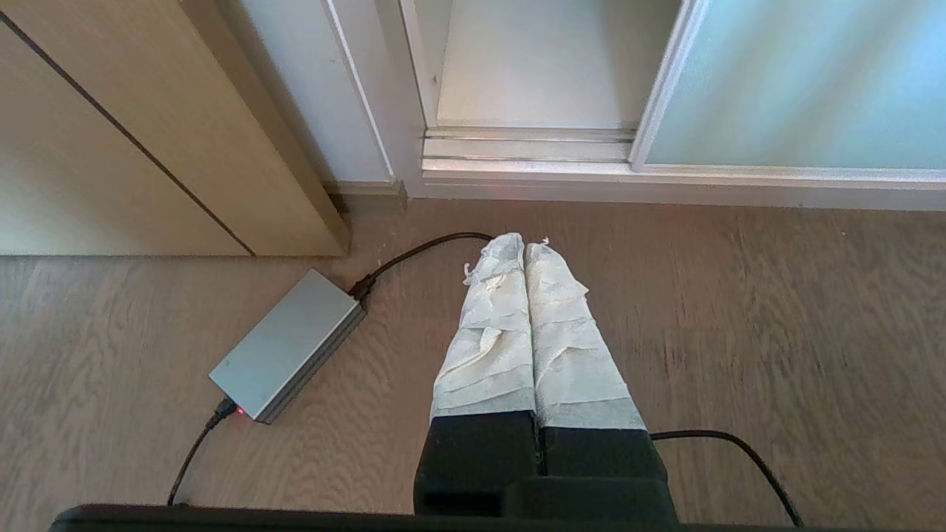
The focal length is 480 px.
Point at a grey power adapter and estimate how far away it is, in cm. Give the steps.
Location: (287, 343)
Edges: (235, 404), (339, 287)
Apparent span = √((339 − 235)² + (404 − 287)²) = 157 px
Actual span ≈ 21.1 cm
Distance = focal length × actual span / apparent span = 480 × 21.1 / 157 = 64.5 cm
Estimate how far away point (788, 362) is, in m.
0.706
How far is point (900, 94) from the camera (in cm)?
61.0
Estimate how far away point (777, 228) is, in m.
0.800
